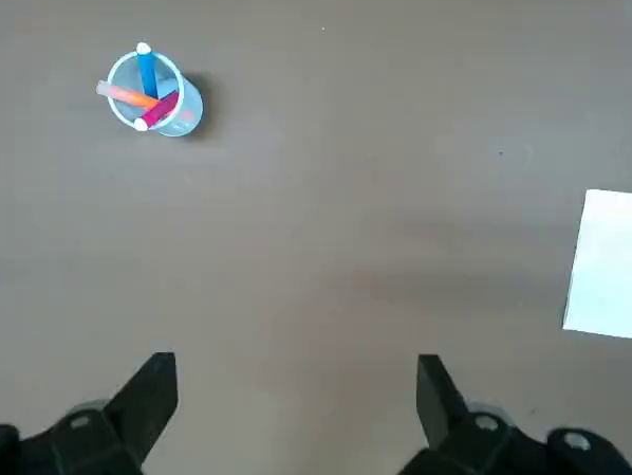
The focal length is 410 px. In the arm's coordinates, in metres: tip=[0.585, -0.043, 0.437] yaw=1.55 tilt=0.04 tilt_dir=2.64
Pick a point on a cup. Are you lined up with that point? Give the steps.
Cup: at (178, 111)
Spot straight below the gripper: (314, 235)
Error right in the image ~ -0.159 m
Error up in the image ~ 0.158 m
Image right, in the arm's axes = (cos(yaw), sin(yaw)) = (cos(1.55), sin(1.55)) = (0.021, 1.000)
Image up, in the arm's axes = (-sin(yaw), cos(yaw)) = (-1.000, 0.021)
Move = error right * image right + error up * image up = -0.159 * (0.021, 1.000) + 0.158 * (-1.000, 0.021) = (-0.161, -0.156) m
New position = tip + move = (0.585, -0.043) + (-0.161, -0.156) = (0.424, -0.199) m
Distance to move = sqrt((-0.161)**2 + (-0.156)**2) = 0.224 m
Lined up (within 0.02 m)? 0.224 >= 0.02, so no
